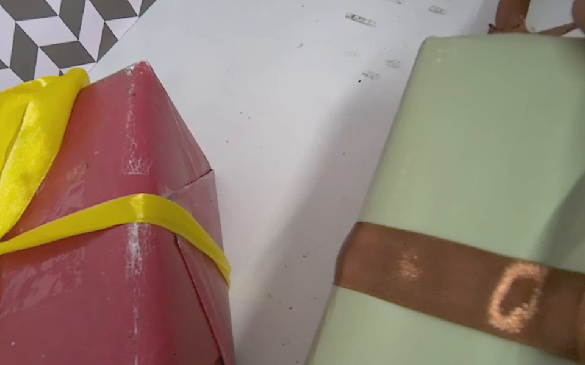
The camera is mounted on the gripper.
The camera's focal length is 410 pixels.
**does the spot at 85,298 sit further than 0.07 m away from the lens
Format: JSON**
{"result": true}

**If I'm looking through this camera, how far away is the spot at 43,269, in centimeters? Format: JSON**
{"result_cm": 12.7}

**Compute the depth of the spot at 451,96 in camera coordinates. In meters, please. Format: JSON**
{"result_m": 0.141}

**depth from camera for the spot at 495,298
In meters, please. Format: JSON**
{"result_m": 0.106}

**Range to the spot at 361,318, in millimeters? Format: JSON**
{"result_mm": 112}

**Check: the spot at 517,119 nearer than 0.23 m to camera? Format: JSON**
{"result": true}

